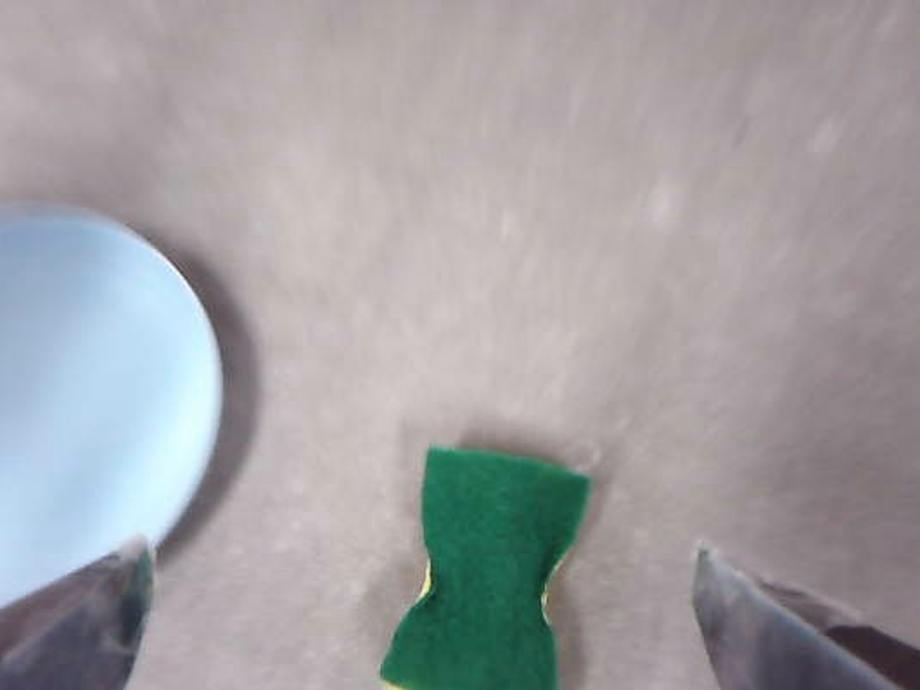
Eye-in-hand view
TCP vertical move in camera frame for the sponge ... down
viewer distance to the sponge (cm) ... 28
